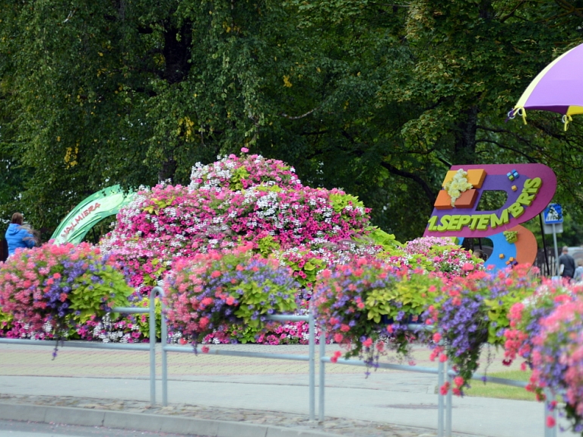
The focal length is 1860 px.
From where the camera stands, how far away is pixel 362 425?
580 inches

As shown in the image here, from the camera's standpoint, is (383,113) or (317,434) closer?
(317,434)

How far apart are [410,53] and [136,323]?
1061 inches

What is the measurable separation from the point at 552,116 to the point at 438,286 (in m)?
44.3

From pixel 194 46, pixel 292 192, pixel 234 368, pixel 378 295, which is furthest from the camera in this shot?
pixel 194 46

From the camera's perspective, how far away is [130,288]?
17.5 metres

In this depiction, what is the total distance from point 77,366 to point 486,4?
91.3 feet

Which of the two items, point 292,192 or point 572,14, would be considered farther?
point 572,14

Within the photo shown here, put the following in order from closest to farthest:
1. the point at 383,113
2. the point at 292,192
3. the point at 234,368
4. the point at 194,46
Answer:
the point at 234,368
the point at 292,192
the point at 194,46
the point at 383,113

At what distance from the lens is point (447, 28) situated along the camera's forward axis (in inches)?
1884

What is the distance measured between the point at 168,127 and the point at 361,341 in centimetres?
3056

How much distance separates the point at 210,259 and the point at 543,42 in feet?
104

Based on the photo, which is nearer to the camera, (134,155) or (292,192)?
(292,192)

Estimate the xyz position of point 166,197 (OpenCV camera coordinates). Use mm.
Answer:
(-2042, -346, 30328)

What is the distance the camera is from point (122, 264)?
29.4 meters

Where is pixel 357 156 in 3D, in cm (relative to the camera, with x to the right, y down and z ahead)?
(202, -188, 5703)

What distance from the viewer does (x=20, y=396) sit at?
1837 centimetres

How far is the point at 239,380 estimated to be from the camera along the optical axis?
68.9 feet

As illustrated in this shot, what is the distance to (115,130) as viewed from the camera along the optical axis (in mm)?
47562

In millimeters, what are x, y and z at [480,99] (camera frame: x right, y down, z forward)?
(4956, -3125, 48782)

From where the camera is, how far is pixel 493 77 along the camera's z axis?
155 ft

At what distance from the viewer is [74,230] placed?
49124 millimetres

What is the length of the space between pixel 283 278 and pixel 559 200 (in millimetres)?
48911
